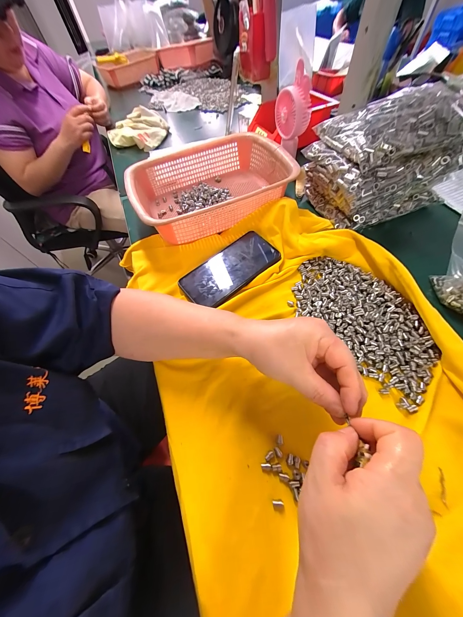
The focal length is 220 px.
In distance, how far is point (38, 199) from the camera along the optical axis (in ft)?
2.533

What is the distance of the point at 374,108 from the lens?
331 millimetres

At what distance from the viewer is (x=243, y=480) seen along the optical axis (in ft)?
0.729

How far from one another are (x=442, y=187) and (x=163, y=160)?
56.0 cm

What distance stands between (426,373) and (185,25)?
1821 millimetres

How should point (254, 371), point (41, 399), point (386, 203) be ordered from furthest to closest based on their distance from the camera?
point (386, 203) → point (254, 371) → point (41, 399)

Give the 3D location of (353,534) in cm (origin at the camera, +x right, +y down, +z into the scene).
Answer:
(6.7, 12.4, 11.8)

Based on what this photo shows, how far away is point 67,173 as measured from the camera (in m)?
0.832

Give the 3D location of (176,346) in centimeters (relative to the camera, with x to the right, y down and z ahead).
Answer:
(-6.1, 4.2, 23.8)

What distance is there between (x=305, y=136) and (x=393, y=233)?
26.9 cm

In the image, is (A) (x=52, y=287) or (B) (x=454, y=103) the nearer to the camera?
(A) (x=52, y=287)

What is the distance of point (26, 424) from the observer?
16.4 centimetres

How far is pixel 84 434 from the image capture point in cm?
20.2

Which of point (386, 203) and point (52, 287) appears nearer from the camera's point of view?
point (52, 287)

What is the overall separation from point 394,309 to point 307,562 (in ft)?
0.961

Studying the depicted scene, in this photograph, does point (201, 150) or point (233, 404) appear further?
point (201, 150)

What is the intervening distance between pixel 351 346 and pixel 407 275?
0.126 m

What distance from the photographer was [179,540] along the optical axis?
37.2 cm

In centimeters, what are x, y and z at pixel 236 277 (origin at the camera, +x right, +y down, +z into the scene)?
(0.8, -4.9, 34.3)

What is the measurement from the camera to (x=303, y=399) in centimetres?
25.7

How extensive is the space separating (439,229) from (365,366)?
1.170ft

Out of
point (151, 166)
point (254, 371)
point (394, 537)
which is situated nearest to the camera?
point (394, 537)

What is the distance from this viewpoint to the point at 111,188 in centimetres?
94.9
